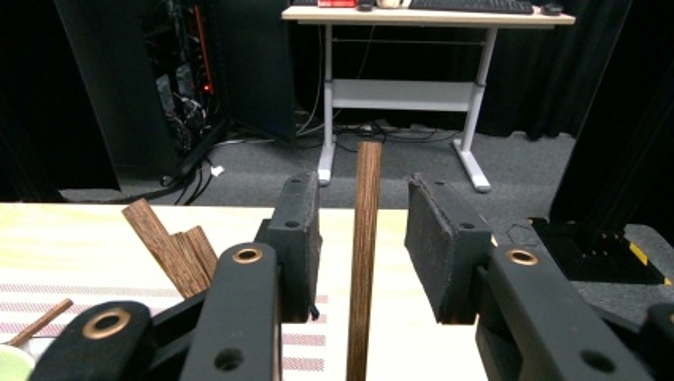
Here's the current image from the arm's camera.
Looking at this photo, what's the depth of pixel x=70, y=167? Roughly is fine.

approximately 51 inches

Does pixel x=611, y=302 or pixel x=46, y=275 sit farther from the camera?

pixel x=611, y=302

Which is the far one, pixel x=69, y=97 or pixel x=62, y=273?

pixel x=69, y=97

